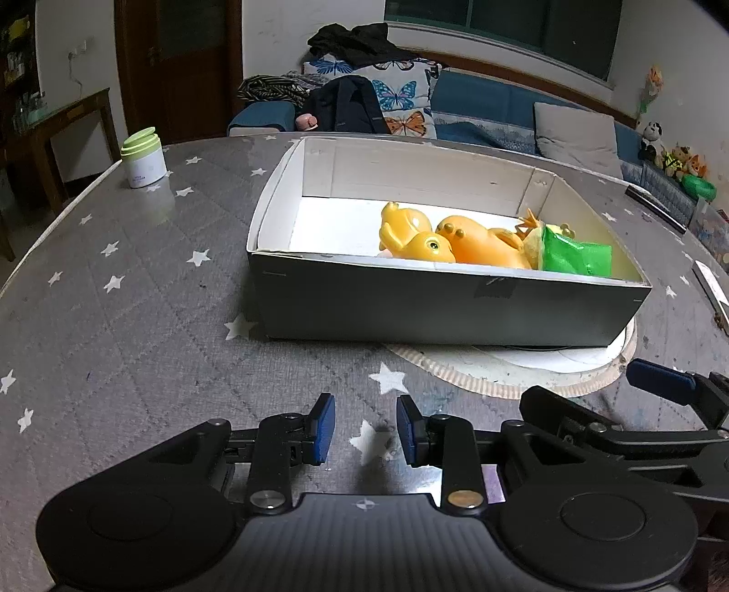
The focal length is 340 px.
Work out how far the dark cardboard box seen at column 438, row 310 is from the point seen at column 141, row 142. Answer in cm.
45.4 cm
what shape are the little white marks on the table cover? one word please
stars
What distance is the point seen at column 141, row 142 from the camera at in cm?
The point seen at column 141, row 142 sits about 34.3 cm away.
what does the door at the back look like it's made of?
it looks like dark wood.
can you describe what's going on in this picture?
a black gripper is reaching over a table with a star-patterned cover, facing an open box with some yellow and orange things and a green packet in it. a small jar stands off to the left. behind the table there's a blue sofa with cushions, some dark clothes and a few stuffed toys.
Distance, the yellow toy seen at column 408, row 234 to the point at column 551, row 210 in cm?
The distance is about 22.6 cm.
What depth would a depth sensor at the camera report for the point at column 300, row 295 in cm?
Its depth is about 18.5 cm.
